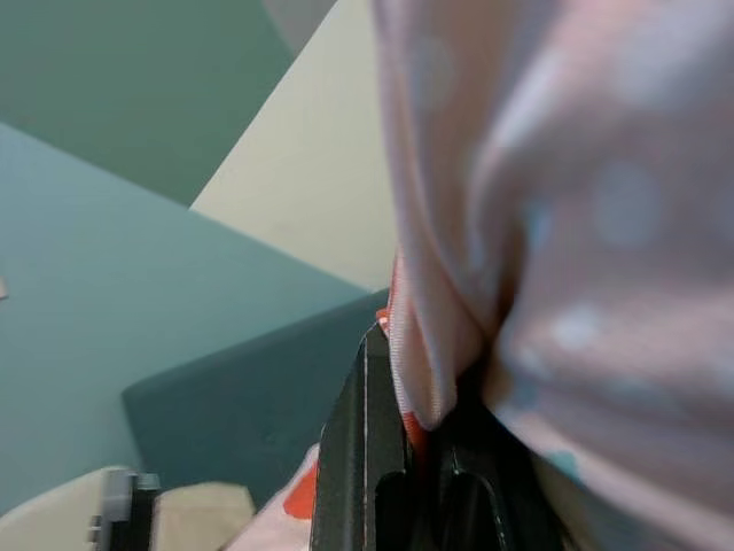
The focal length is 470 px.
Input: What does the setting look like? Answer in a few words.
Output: Indoors, with a colour-blocked wall behind
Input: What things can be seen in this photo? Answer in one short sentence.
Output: A pale pink spotted cloth, black gripper jaws, a dark teal padded-looking panel, and walls in green, blue and cream.
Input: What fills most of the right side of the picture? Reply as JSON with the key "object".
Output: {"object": "pale pink spotted cloth"}
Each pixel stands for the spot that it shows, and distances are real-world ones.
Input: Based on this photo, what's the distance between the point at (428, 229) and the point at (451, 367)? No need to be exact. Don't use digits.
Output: two centimetres
